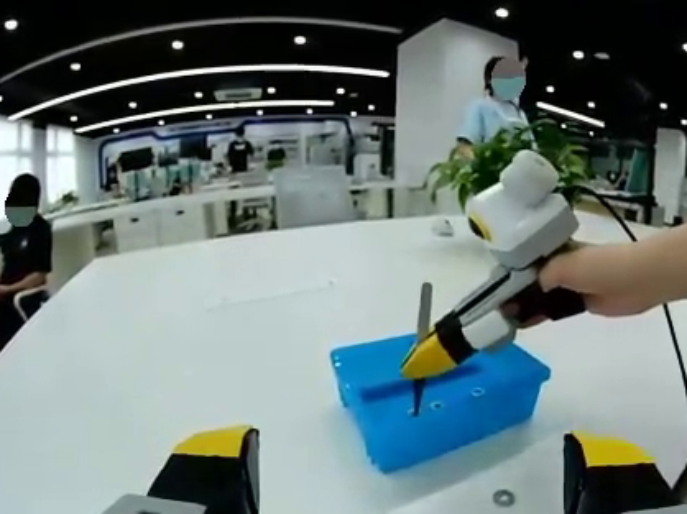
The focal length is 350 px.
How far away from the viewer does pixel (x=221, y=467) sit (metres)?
0.080 m
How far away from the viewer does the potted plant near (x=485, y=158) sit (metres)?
0.714 m
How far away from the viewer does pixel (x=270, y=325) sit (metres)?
0.487 m
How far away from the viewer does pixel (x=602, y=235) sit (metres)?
0.959 m
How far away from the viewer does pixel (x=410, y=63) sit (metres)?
3.267 m
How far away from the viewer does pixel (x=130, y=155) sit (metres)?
4.274 m
